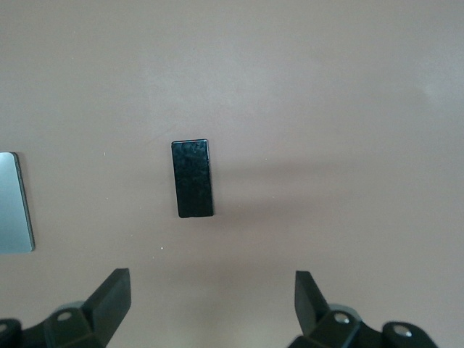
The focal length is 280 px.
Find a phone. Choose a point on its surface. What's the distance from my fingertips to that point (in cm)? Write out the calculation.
Where the fingertips would meet: at (215, 277), depth ≈ 16.4 cm
Phone: at (191, 154), depth ≈ 55.7 cm
Ahead = object depth − fingertip depth = 55.7 − 16.4 = 39.3 cm
Right of the fingertips ≈ -7.4 cm
Down from the fingertips ≈ -10.1 cm
Distance = √(ahead² + right² + down²) = √(39.3² + (-7.4)² + (-10.1)²) = 41.2 cm
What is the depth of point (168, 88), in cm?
54.2
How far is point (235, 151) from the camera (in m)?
0.565
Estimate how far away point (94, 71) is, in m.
0.534
